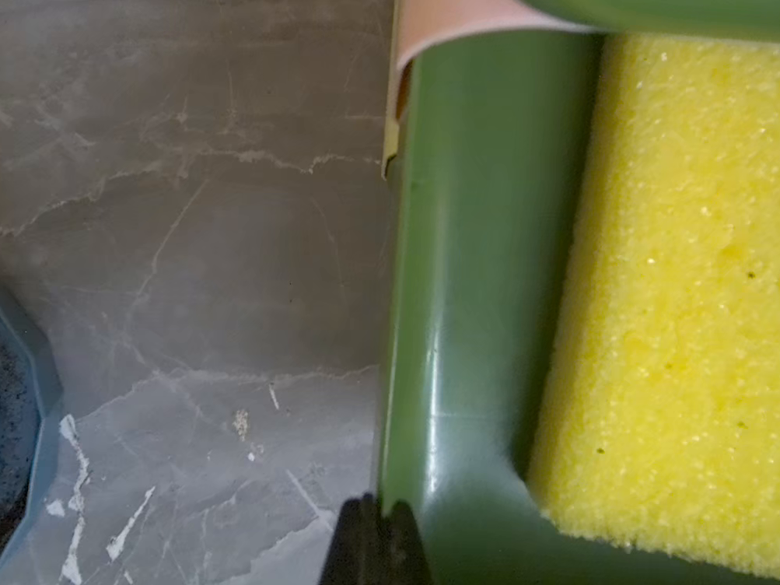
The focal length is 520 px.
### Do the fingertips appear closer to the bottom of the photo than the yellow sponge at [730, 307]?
yes

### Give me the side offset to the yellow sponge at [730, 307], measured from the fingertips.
right: 3 inches

